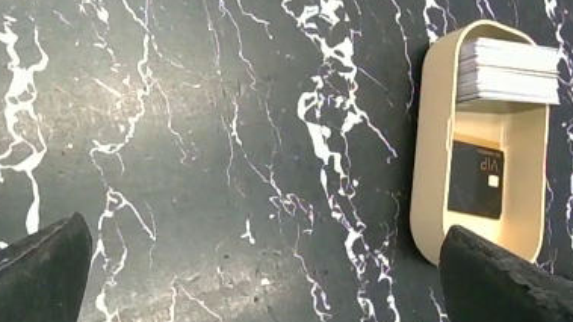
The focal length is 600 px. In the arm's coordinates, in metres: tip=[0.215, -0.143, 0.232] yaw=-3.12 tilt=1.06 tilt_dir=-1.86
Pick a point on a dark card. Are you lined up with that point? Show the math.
Dark card: pixel (472, 189)
Spot straight below the gripper: (84, 225)
Gap right in the picture ≈ 0.299 m
Gap up in the picture ≈ 0.030 m
Picture right, in the arm's axes = (cos(yaw), sin(yaw)) = (cos(-3.12), sin(-3.12)) = (-1.000, -0.022)
Picture up, in the arm's axes = (-sin(yaw), cos(yaw)) = (0.022, -1.000)
Move = gap right × picture right + gap up × picture up = 0.299 × (-1.000, -0.022) + 0.030 × (0.022, -1.000) = (-0.298, -0.037) m
New position = tip + move = (0.215, -0.143) + (-0.298, -0.037) = (-0.083, -0.180) m
Distance to move = √((-0.298)² + (-0.037)²) = 0.300 m
Lined up (within 0.02 m)? 0.300 ≥ 0.02, so no
